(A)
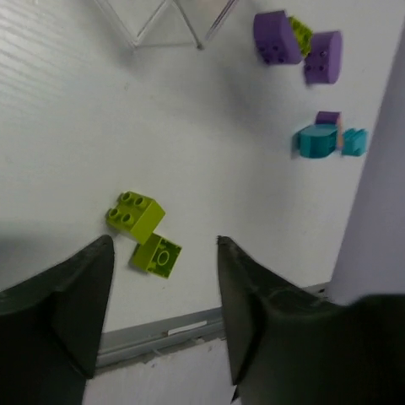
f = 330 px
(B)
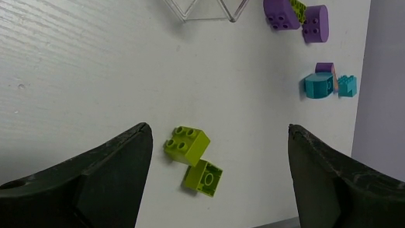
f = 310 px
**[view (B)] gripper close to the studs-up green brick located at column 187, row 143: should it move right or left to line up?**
Left

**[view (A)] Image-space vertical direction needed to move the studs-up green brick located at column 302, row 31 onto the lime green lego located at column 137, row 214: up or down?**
Down

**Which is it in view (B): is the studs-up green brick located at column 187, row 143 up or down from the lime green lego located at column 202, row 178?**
Up

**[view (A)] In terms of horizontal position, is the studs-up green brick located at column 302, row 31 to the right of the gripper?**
Yes

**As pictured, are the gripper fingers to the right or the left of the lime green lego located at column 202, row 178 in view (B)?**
Right

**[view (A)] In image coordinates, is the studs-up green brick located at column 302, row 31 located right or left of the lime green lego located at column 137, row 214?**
Right

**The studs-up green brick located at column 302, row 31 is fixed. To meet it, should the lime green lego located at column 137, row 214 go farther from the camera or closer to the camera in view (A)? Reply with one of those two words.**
Farther

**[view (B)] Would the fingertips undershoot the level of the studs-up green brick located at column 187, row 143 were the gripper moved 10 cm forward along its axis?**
No

